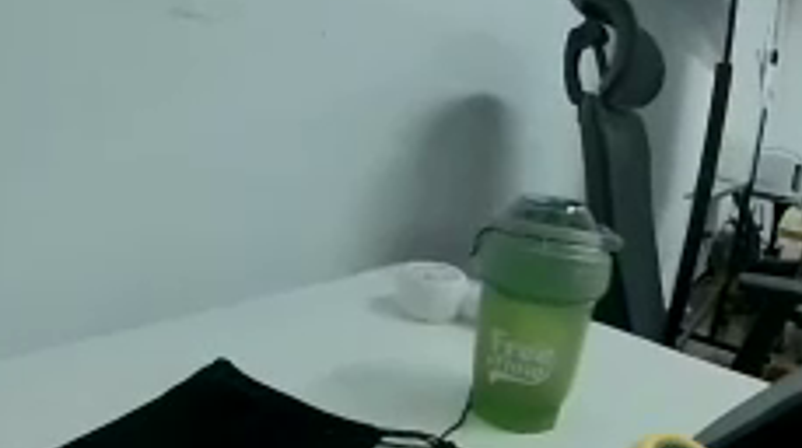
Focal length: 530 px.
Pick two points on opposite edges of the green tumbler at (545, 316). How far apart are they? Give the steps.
Physical size ≈ 15.4 cm
Endpoints: (543, 429), (549, 198)
Size in the image = √((549 - 543)² + (429 - 198)²) = 231 px
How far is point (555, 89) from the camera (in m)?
1.064
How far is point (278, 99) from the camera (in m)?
0.571
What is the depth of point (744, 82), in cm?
125.6
